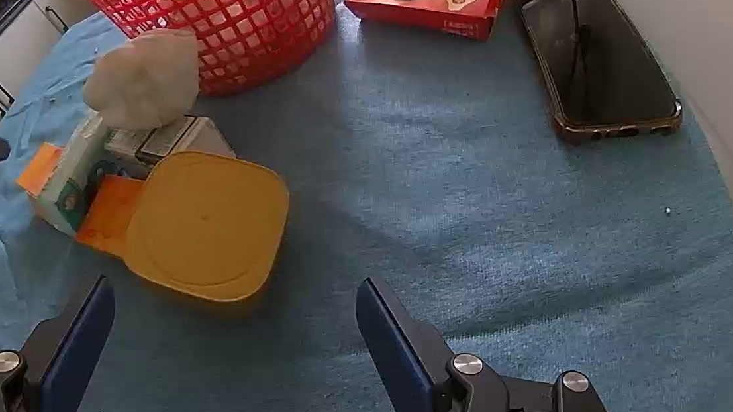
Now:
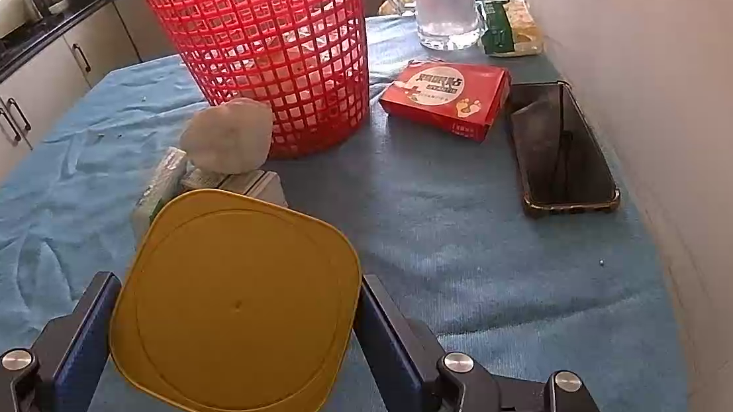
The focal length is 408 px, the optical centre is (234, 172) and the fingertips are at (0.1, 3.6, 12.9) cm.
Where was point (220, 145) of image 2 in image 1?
[129, 93]
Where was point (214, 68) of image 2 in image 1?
out of view
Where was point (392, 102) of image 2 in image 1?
[360, 2]
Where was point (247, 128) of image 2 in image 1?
[161, 65]
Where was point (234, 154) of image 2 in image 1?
[149, 100]
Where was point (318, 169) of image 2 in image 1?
[273, 102]
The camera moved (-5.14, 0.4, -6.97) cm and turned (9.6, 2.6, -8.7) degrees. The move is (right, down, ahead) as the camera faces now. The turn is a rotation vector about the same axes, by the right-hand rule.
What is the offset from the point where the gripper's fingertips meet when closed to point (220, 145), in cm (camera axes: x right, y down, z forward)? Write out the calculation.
Same point in image 1: (129, 93)
Lens distortion: small
Without the rotation = (129, 93) rotated by (-9.6, -2.6, 8.7) degrees = (119, 145)
Parallax in x = 119 - 220 = -101 px
Pixels from centre = 119 - 234 = -115 px
Depth = (focal length * move right - pixels from centre * move ahead) / parallax = (408 * (-5.14) - (-115) * (-6.97)) / (-101) = (-2097.12 - 801.55) / (-101) = -2898.67 / (-101) = 28.7 cm
Right of the camera = (x - centre x) * depth / focal length = (220 - 234) * 28.7 / 408 = -1.0 cm
Down from the camera = (y - centre y) * depth / focal length = (145 - 172) * 28.7 / 408 = -1.9 cm
From the fingertips = (right, down, depth) - fingertips = (-1.0, -1.9, 28.7) - (0.1, 3.6, 12.9) = (-1.1, -5.5, 15.8) cm
Between the fingers? no
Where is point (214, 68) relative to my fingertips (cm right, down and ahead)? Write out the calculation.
Same point in image 1: out of view, so can't triangulate
Depth by eye: about 30.7 cm
Right of the camera: about -1.6 cm
Down from the camera: about -8.0 cm
From the fingertips = (right, down, depth) - fingertips = (-1.6, -8.0, 30.7) - (0.1, 3.6, 12.9) = (-1.7, -11.6, 17.8) cm
Between the fingers? no
